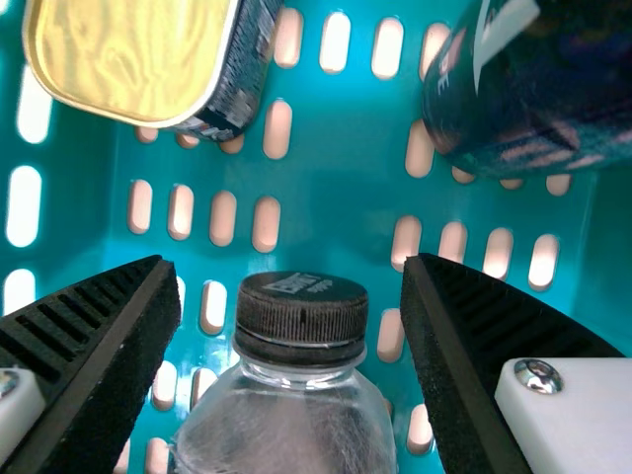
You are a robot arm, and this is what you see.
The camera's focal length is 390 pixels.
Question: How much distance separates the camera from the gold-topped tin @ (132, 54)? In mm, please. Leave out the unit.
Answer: 103

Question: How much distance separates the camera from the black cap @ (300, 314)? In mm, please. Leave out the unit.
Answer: 99

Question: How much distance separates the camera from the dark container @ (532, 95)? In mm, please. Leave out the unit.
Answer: 70

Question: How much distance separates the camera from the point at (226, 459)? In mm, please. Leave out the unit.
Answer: 96

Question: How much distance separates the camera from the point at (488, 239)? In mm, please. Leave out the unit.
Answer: 149

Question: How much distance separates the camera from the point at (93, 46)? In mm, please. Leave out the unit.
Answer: 104

